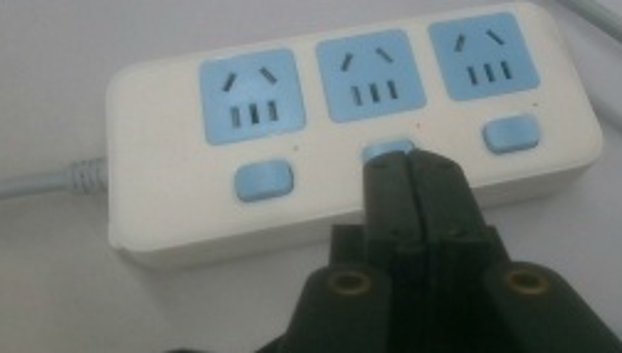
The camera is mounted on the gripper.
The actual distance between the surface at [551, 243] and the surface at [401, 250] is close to 0.141 m.
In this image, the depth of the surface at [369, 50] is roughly 0.191 m.
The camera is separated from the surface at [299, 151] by 0.179 m.
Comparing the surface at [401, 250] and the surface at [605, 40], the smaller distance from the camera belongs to the surface at [401, 250].
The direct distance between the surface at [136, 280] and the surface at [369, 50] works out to 0.118 m.
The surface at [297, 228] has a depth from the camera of 0.177 m.
